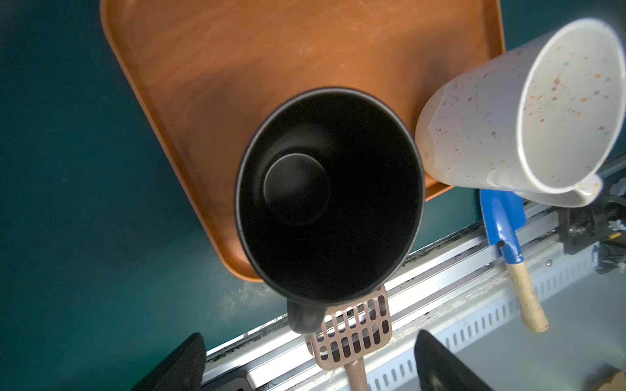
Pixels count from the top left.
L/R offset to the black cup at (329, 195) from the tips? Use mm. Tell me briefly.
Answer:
16 millimeters to the right, roughly.
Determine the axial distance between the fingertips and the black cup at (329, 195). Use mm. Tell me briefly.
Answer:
Close to 110 millimeters.
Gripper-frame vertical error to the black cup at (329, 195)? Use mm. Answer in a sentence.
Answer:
Shift 7 millimeters up to line up.
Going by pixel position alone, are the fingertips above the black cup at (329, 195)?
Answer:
No.
